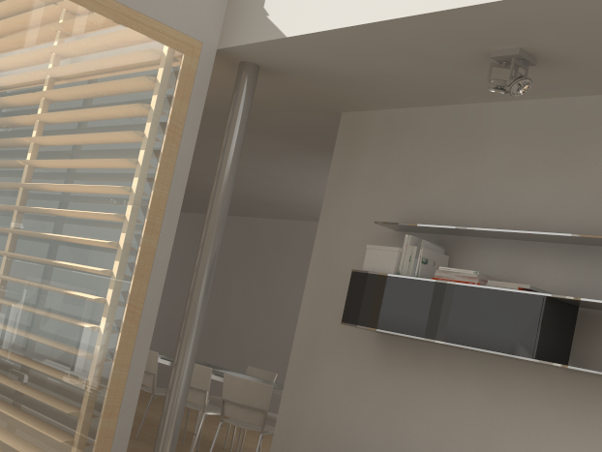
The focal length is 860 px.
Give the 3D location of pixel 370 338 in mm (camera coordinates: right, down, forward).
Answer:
(399, 651, 4981)

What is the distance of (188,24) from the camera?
4.68 m

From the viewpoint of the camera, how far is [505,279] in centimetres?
445

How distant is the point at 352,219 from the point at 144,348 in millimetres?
1538

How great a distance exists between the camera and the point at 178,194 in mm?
4695

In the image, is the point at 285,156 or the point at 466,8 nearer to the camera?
the point at 466,8

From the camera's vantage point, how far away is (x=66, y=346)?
4268 millimetres

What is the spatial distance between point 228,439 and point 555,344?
558 cm

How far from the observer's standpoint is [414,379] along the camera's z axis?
15.4 feet

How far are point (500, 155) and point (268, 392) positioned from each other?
294cm

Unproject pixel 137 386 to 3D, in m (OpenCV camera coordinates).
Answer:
(-0.88, 0.87, 4.57)

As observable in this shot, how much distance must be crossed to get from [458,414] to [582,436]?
0.67 m

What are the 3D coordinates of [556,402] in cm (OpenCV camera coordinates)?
(120, 83, 409)

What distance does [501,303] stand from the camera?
161 inches

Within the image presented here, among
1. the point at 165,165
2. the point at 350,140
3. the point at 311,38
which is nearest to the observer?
the point at 311,38

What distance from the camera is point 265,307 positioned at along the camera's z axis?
1135cm

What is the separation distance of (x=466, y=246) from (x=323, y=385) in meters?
1.23

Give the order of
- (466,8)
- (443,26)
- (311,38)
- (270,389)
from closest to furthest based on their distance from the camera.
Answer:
(466,8) < (443,26) < (311,38) < (270,389)

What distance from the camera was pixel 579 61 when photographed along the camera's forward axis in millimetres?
3957

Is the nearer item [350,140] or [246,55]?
[246,55]

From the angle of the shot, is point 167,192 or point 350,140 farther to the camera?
point 350,140

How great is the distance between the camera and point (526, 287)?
405 cm

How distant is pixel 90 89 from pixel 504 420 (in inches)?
104
